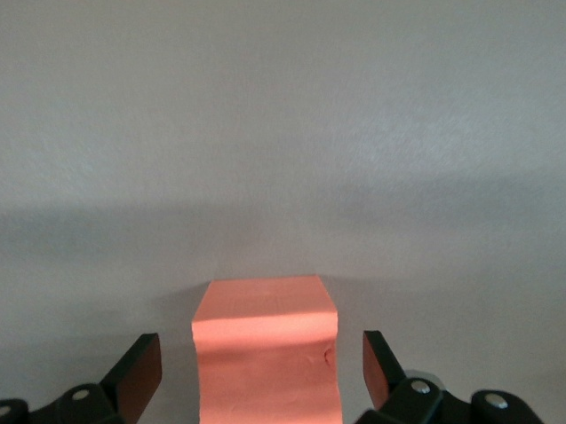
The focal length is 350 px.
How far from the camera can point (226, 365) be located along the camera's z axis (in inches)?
5.59

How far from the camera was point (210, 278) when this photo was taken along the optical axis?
0.658ft

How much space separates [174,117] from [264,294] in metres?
0.110

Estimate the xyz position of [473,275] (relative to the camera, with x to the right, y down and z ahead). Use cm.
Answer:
(11.7, 3.9, 21.0)

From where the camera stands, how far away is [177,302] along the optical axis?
20.0 cm

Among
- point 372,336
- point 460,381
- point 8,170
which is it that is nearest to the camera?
point 372,336

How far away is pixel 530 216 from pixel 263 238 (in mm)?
164

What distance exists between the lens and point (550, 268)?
8.36 inches

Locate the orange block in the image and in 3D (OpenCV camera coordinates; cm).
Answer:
[265, 349], at (-0.7, 5.7, 14.2)

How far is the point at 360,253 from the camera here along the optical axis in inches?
8.06

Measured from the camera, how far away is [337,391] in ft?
0.475

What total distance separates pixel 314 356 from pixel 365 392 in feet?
0.307

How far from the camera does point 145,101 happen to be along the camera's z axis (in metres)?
0.192

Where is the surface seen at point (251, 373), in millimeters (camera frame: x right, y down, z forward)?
(-13, 68, 142)

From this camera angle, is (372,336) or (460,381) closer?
(372,336)

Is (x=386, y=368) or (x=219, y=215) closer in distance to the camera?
(x=386, y=368)

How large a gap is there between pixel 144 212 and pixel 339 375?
152mm

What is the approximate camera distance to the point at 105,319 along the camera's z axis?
19.9cm
